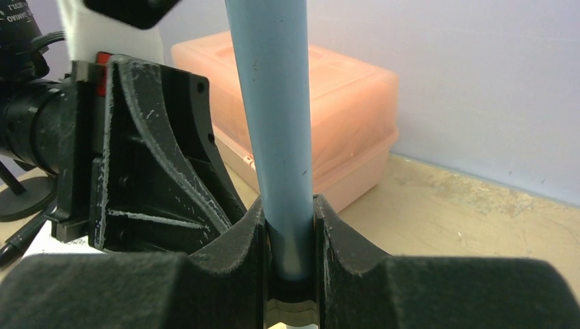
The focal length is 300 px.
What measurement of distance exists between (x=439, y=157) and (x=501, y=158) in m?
0.10

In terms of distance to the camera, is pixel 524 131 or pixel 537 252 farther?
pixel 524 131

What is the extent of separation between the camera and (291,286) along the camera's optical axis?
0.378 feet

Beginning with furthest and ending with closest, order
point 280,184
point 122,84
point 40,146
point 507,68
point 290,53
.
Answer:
point 507,68, point 40,146, point 122,84, point 280,184, point 290,53

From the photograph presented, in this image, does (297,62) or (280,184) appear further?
(280,184)

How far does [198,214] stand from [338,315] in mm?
101

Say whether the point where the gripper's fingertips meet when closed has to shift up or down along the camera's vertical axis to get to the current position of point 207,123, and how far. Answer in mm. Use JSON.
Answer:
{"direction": "up", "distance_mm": 44}

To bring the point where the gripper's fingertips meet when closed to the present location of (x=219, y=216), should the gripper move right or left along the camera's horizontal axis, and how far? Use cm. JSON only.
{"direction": "left", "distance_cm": 3.7}

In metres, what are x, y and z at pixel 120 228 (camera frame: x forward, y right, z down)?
(0.153, -0.091, 0.031)

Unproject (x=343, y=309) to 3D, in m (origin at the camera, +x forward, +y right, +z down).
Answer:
(0.061, 0.010, 0.029)

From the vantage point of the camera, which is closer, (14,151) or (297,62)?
(297,62)

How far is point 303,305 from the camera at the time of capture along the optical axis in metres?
0.11

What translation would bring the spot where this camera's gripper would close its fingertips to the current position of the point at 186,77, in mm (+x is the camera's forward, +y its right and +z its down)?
(24, -62, -69)

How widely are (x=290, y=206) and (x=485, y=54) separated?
49.9 cm

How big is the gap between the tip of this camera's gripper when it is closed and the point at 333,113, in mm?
222

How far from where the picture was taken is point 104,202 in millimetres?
144

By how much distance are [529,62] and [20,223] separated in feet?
2.87

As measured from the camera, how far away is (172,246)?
15.5cm

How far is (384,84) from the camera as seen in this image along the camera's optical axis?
1.302 ft

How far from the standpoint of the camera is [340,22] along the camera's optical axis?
1.801ft

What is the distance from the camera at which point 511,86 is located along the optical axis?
0.46 metres

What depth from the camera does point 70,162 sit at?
14.1 centimetres

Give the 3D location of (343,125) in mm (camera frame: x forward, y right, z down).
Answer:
(368, 58, -55)

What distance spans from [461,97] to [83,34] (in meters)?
0.54

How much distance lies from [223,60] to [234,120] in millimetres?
111

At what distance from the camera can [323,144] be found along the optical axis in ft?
1.17

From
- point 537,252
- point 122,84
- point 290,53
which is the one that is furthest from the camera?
point 537,252
